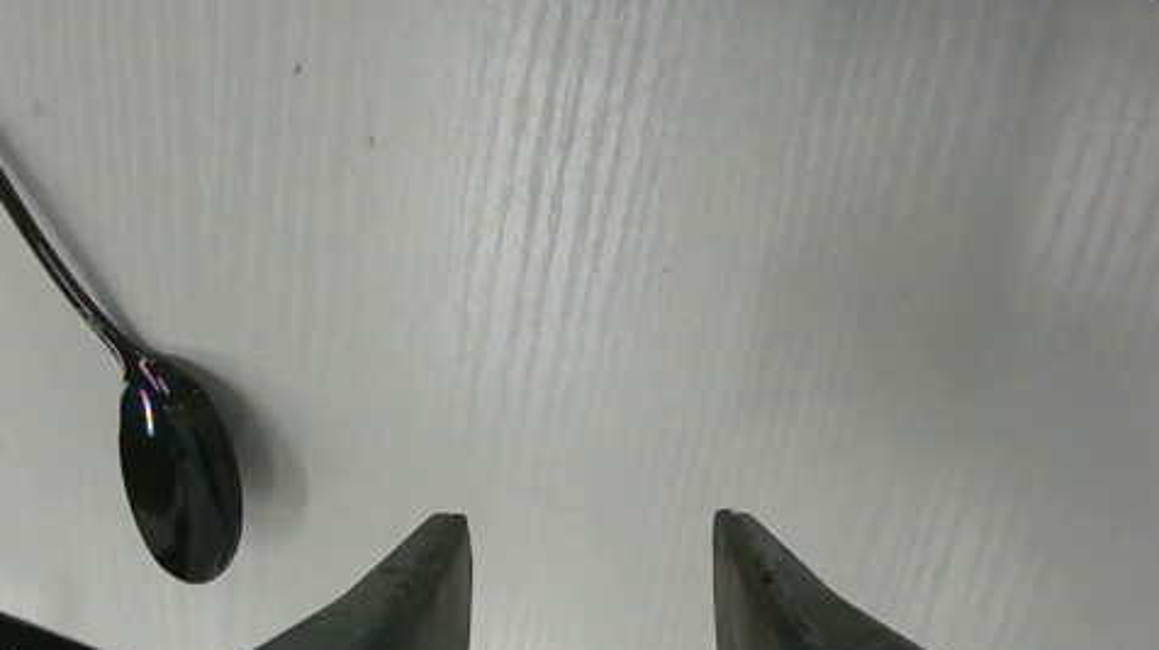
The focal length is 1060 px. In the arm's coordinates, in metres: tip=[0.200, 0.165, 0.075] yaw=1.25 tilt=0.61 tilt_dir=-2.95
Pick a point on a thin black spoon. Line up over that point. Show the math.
Thin black spoon: at (176, 451)
Where the gripper would land: (703, 378)
Offset right in the picture ≈ -0.121 m
Offset up in the picture ≈ -0.026 m
Picture right, in the arm's axes = (cos(yaw), sin(yaw)) = (cos(1.25), sin(1.25)) = (0.315, 0.949)
Picture up, in the arm's axes = (-sin(yaw), cos(yaw)) = (-0.949, 0.315)
Move = offset right × picture right + offset up × picture up = -0.121 × (0.315, 0.949) + (-0.026) × (-0.949, 0.315) = (-0.013, -0.123) m
Goal = tip + move = (0.200, 0.165) + (-0.013, -0.123) = (0.187, 0.042) m
Distance to move = √((-0.013)² + (-0.123)²) = 0.124 m
Lined up before moving (within 0.02 m)? 0.124 ≥ 0.02, so no
